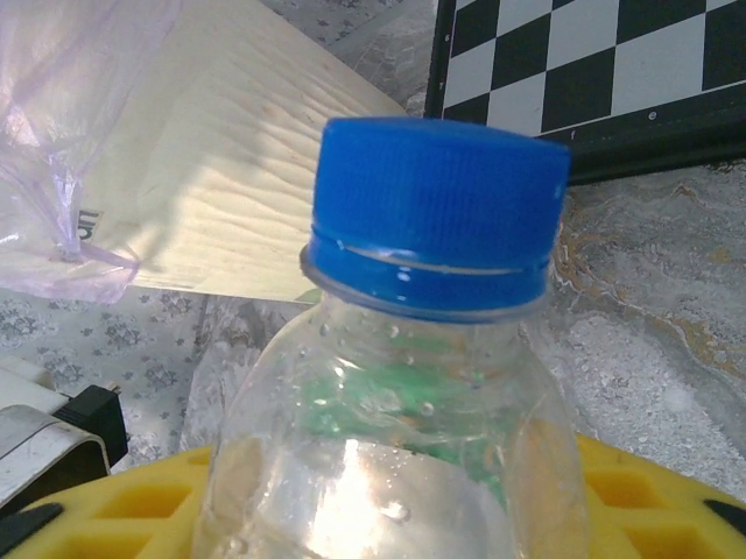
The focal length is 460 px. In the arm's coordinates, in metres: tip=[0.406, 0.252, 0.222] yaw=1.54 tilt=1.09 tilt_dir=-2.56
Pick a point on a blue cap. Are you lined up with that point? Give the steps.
Blue cap: at (436, 212)
Where the gripper would land if lowered vertically: (685, 449)
Gap right in the picture: about 0.039 m (measured in the arm's xy plane; from this camera angle, the point appears left of the landing spot)
Gap up in the picture: about 0.029 m
Picture right, in the arm's axes = (cos(yaw), sin(yaw)) = (cos(1.54), sin(1.54)) = (0.031, 1.000)
Picture up, in the arm's axes = (-sin(yaw), cos(yaw)) = (-1.000, 0.031)
Move = gap right * picture right + gap up * picture up = 0.039 * (0.031, 1.000) + 0.029 * (-1.000, 0.031) = (-0.028, 0.040) m
New position = tip + move = (0.406, 0.252) + (-0.028, 0.040) = (0.378, 0.292) m
Distance to move = sqrt((-0.028)^2 + 0.040^2) = 0.049 m
Lined up (within 0.02 m)? 0.049 >= 0.02, so no
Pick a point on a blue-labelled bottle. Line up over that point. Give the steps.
Blue-labelled bottle: at (398, 427)
Where the gripper would land if lowered vertically: (685, 449)
Gap right in the picture: about 0.025 m (measured in the arm's xy plane; from this camera angle, the point appears left of the landing spot)
Gap up in the picture: about 0.003 m
Picture right, in the arm's axes = (cos(yaw), sin(yaw)) = (cos(1.54), sin(1.54)) = (0.031, 1.000)
Picture up, in the arm's axes = (-sin(yaw), cos(yaw)) = (-1.000, 0.031)
Move = gap right * picture right + gap up * picture up = 0.025 * (0.031, 1.000) + 0.003 * (-1.000, 0.031) = (-0.002, 0.025) m
New position = tip + move = (0.406, 0.252) + (-0.002, 0.025) = (0.404, 0.277) m
Distance to move = sqrt((-0.002)^2 + 0.025^2) = 0.025 m
Lined up already (within 0.02 m)? 0.025 >= 0.02, so no
